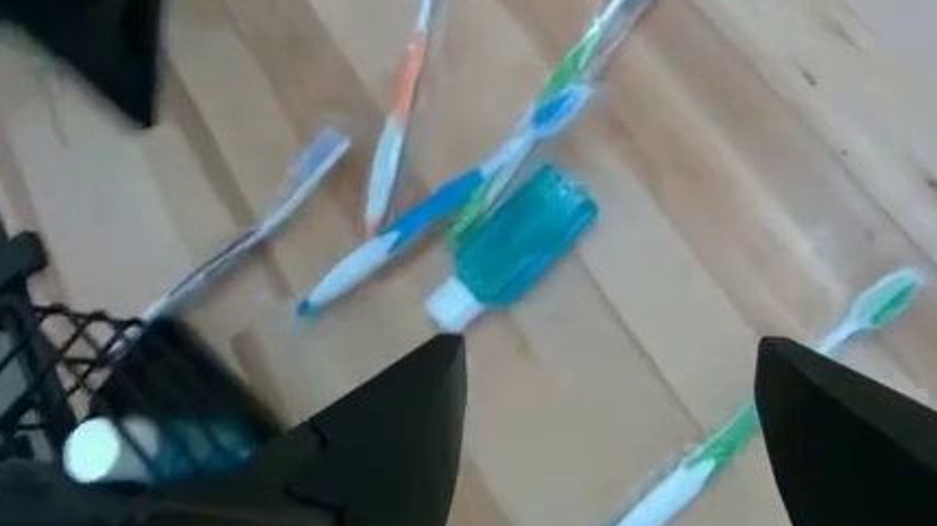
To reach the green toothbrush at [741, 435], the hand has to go right.
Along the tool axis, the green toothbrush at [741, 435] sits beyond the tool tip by 0.158 m.
